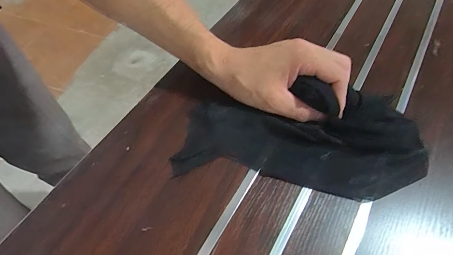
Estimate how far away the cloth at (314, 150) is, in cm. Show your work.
Edge pixels: (188, 120), (428, 153)
Actual span ~ 22.9 cm
Apparent span = sqrt((428 - 188)**2 + (153 - 120)**2) = 242 px
Focal length ~ 300 px
Distance from the camera = focal length * actual span / apparent span = 300 * 22.9 / 242 = 28.4 cm
